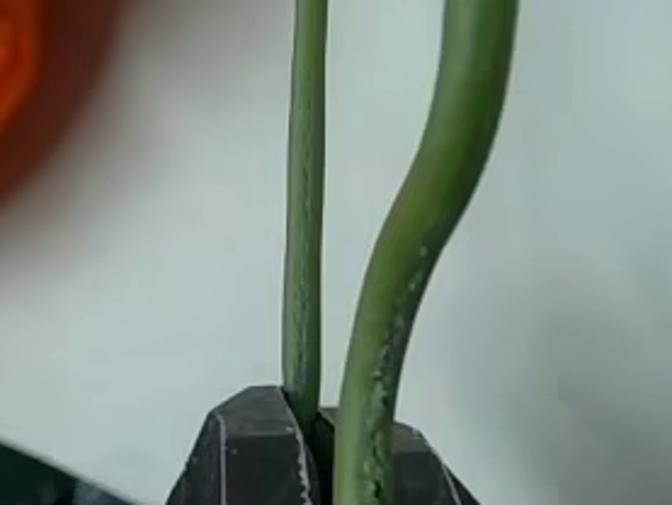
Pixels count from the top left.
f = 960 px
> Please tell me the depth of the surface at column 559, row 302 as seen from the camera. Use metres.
0.138 m
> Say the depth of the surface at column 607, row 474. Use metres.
0.132 m
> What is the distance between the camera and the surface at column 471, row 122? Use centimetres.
6.3 cm
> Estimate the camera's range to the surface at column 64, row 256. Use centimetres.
18.0 cm
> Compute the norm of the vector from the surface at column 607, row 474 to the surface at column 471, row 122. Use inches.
3.3 in
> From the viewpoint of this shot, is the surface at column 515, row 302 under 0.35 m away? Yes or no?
yes
